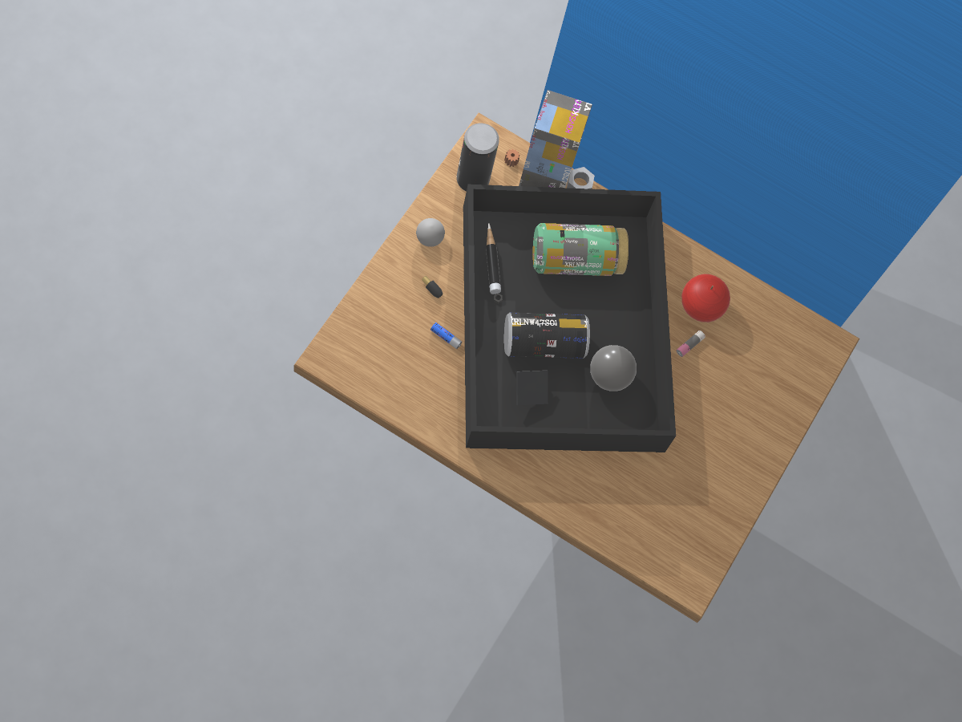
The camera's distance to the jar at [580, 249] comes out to 8.0 ft.
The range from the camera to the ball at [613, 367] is 7.8 ft.
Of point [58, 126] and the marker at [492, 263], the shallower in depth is the marker at [492, 263].
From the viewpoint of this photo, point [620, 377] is 7.8 ft away.
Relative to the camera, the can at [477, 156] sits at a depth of 8.0 ft.
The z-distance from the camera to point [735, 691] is 9.7 ft.
